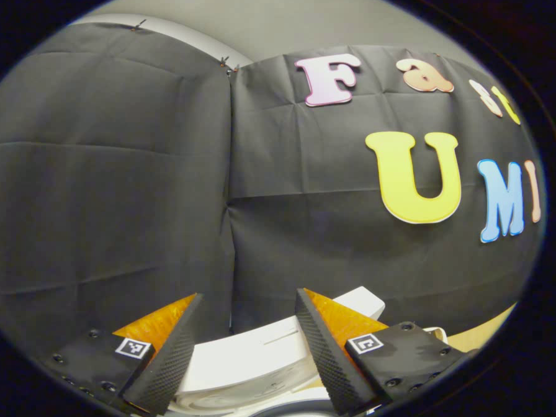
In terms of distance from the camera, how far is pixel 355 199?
0.583m

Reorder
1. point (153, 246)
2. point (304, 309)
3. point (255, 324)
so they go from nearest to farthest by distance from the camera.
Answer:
point (304, 309)
point (153, 246)
point (255, 324)

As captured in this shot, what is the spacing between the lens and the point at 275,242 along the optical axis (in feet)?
2.212

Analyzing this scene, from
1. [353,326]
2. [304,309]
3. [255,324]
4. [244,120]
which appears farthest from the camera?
[244,120]

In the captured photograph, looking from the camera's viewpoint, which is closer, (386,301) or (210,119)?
(386,301)

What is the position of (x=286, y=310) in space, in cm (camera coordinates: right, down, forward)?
(4.5, 41.6, 63.1)

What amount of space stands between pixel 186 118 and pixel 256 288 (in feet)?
2.531

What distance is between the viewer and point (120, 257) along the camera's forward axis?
391 mm

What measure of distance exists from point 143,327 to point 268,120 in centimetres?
82.3

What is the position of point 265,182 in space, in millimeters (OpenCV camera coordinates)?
(-45, -109, 715)

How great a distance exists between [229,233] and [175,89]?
699 mm

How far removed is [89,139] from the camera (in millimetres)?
307

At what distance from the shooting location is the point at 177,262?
0.549m

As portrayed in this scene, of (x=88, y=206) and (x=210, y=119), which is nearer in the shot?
(x=88, y=206)

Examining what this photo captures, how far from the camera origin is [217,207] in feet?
2.370

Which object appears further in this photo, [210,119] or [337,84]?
[210,119]

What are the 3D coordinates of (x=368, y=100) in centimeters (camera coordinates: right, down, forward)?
(34.7, -43.4, 56.7)

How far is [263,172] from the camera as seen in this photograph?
0.723 metres

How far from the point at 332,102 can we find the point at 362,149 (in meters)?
0.242

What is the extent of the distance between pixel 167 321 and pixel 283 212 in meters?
0.594

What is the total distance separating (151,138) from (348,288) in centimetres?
82.6

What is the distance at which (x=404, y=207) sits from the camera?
0.511m

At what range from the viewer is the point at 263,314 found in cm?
65.9
